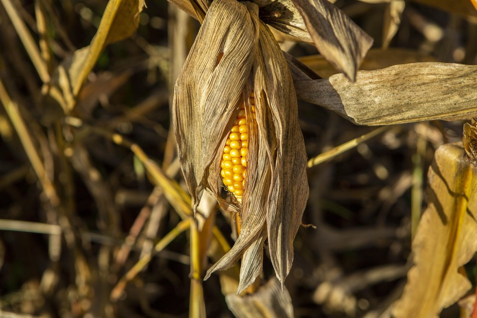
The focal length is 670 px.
> Estimate how far from the lens the papery husk at (271,169) is. Tell me briefly.
Close to 46.7 cm.
> Estimate depth: the corn cob at (236,154). Tell me briefly.
The corn cob at (236,154) sits about 47.4 cm away.
